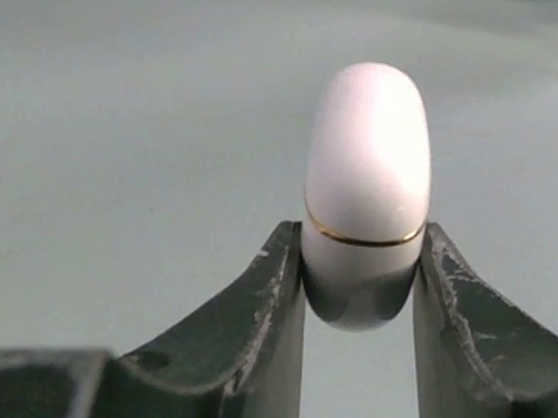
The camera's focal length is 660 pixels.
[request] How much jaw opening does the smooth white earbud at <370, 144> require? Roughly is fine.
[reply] Maybe 0.02 metres.
